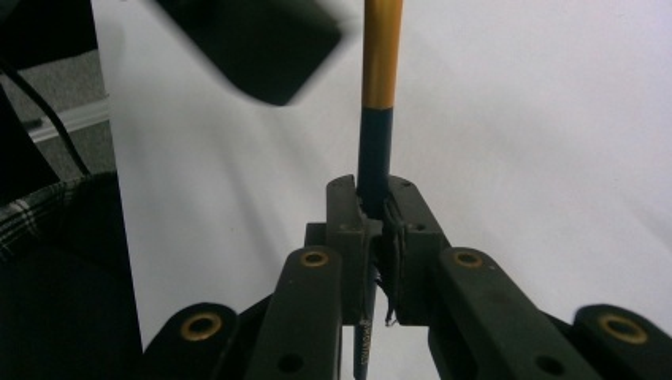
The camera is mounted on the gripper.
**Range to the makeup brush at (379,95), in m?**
0.082 metres

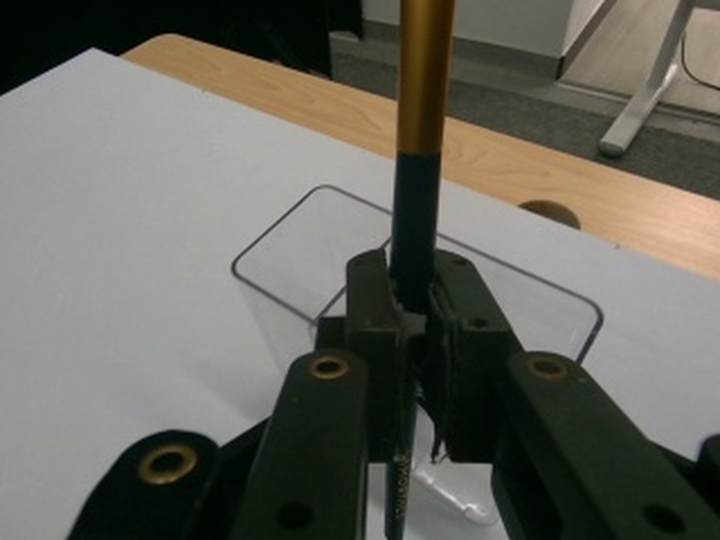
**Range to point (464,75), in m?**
1.620 metres

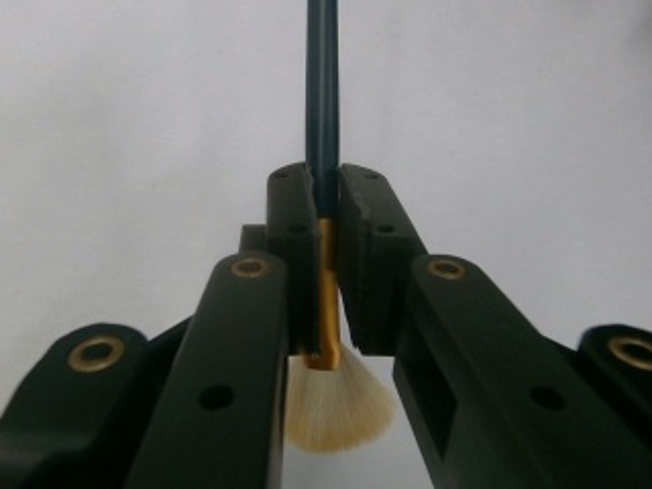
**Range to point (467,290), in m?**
0.074 metres

